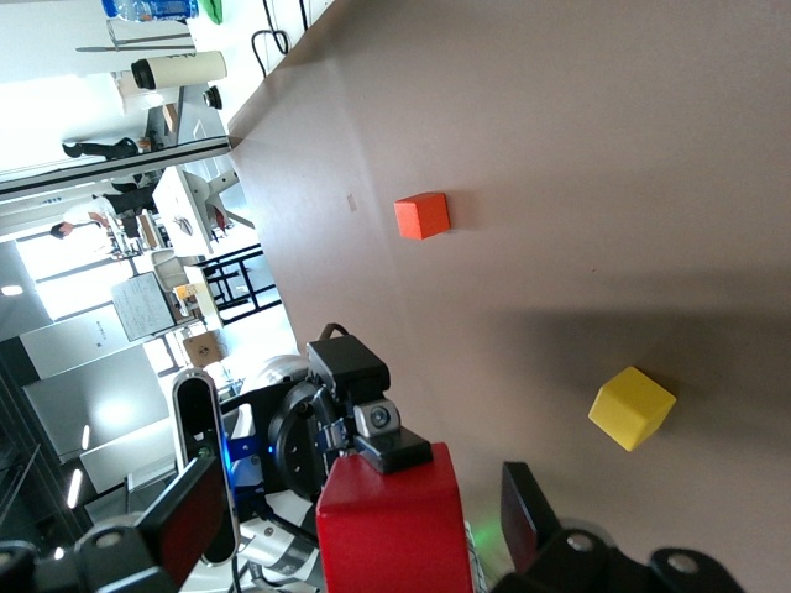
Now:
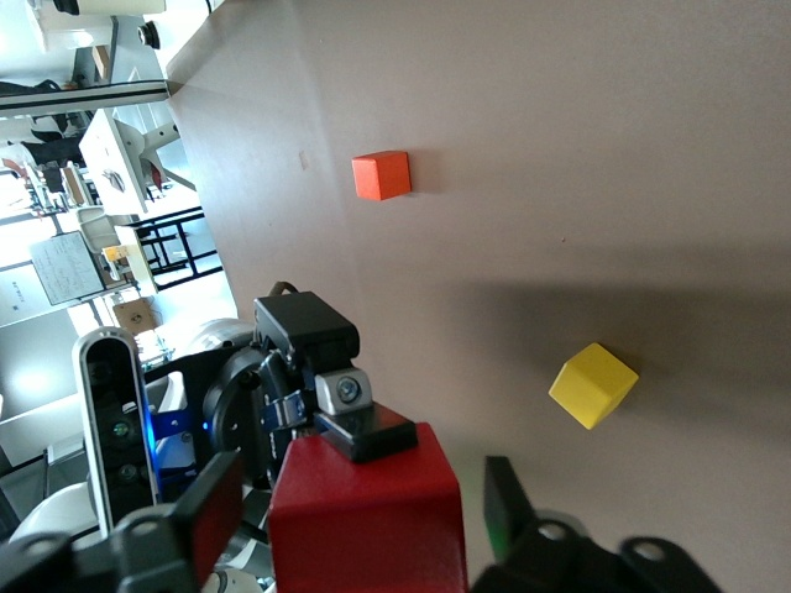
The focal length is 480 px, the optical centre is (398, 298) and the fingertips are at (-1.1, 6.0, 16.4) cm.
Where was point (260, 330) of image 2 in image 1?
[311, 368]
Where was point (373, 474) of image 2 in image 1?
[396, 482]
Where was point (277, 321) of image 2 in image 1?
[324, 362]
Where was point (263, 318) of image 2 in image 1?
[314, 358]
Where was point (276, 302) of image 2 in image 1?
[323, 345]
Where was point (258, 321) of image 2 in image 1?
[310, 361]
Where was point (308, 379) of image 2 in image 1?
[349, 409]
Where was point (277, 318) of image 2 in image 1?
[324, 359]
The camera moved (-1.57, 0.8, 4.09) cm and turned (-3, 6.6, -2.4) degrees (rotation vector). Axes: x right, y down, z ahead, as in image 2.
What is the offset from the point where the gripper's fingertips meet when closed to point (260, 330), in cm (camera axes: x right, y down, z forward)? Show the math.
Same point in image 1: (311, 368)
Lens distortion: small
Without the rotation = (311, 368) rotated by (3, -6.6, 2.4) degrees = (251, 339)
Disparity in x = 251 - 260 = -9 px, too small to triangulate
Depth by eye ≈ 21.2 cm
Right of the camera = (x - centre x) * depth / focal length = (260 - 398) * 21.2 / 480 = -6.1 cm
Down from the camera = (y - centre y) * depth / focal length = (330 - 298) * 21.2 / 480 = 1.4 cm
Offset = (right, down, depth) - fingertips = (-6.1, 1.4, 21.2) - (-1.1, 6.0, 16.4) = (-5.0, -4.6, 4.8) cm
Would closing now pinch that exact spot? no
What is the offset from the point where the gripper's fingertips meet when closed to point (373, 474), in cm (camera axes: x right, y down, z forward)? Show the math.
Same point in image 1: (396, 482)
Lens distortion: small
Without the rotation = (396, 482) rotated by (3, -6.6, 2.4) degrees = (334, 454)
Disparity in x = 334 - 373 = -39 px
Pixels from centre = 334 - 398 = -64 px
Depth = (focal length * move right - pixels from centre * move ahead) / disparity = (480 * (-1.57) - (-64) * 4.09) / (-39) = (-753.6 - (-261.76)) / (-39) = -491.84 / (-39) = 12.6 cm
Right of the camera = (x - centre x) * depth / focal length = (373 - 398) * 12.6 / 480 = -0.7 cm
Down from the camera = (y - centre y) * depth / focal length = (474 - 298) * 12.6 / 480 = 4.6 cm
Offset = (right, down, depth) - fingertips = (-0.7, 4.6, 12.6) - (-1.1, 6.0, 16.4) = (0.4, -1.4, -3.8) cm
Would closing now pinch that exact spot? maybe
